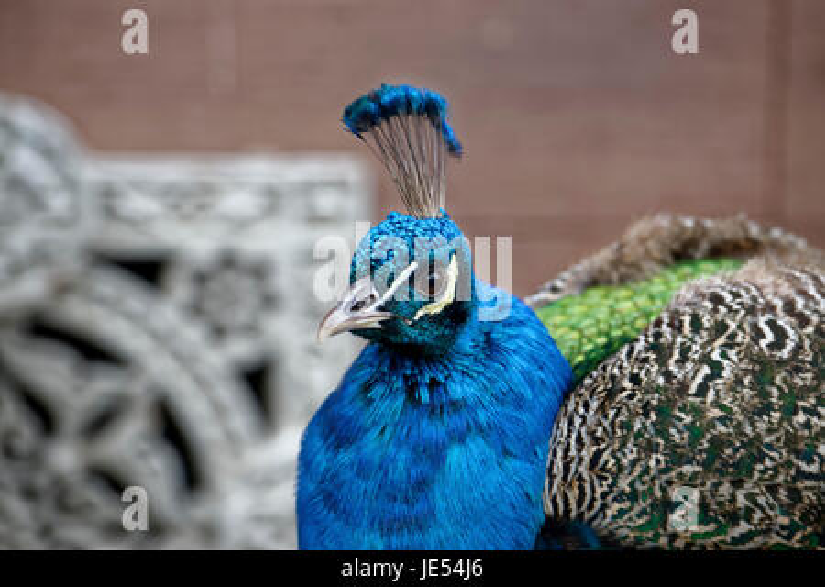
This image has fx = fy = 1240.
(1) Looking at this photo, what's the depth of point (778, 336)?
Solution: 55.8 centimeters
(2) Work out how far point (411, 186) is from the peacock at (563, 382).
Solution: 12.7 centimeters
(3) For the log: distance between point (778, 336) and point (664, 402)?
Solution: 6.2 centimeters
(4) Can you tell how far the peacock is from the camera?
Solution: 57.9 centimeters
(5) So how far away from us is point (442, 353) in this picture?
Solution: 53.9 centimeters
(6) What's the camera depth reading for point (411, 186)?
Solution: 51.8 centimeters
